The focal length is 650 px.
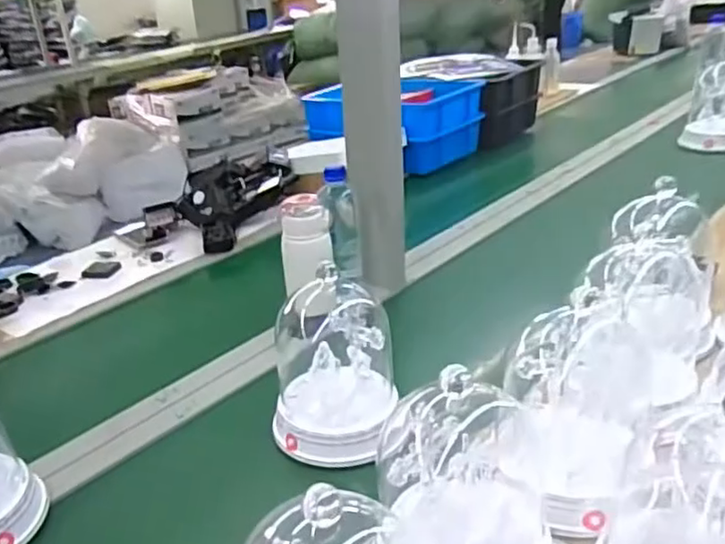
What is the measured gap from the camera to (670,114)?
1756 mm

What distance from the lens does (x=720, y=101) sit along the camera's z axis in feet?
5.38

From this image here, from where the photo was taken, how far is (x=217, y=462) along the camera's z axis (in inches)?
31.93

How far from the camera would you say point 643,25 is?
2664mm

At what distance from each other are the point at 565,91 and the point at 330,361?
1.72 metres

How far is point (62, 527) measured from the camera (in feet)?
2.12

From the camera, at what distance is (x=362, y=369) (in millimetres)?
691

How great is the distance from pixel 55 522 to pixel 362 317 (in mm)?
404

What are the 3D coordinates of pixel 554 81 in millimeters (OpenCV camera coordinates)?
(575, -570, 2176)

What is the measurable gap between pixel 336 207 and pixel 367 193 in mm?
67

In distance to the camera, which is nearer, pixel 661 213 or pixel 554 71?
pixel 661 213

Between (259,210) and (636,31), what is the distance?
1941 mm

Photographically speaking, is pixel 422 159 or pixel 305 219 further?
pixel 422 159

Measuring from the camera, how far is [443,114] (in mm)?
1585

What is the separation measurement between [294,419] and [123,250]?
0.70 metres

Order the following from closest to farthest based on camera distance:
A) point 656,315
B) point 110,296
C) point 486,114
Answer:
point 656,315
point 110,296
point 486,114

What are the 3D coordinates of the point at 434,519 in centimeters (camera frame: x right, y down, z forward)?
(5.7, 20.1, 51.9)

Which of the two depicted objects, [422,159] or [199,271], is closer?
[199,271]

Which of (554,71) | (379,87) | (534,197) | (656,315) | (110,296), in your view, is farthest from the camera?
(554,71)

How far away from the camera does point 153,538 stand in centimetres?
72.7

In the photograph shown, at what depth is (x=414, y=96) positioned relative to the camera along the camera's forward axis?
1.62 meters

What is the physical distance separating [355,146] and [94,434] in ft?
1.78

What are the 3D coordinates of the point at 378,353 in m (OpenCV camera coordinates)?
(0.015, 0.092, 0.717)
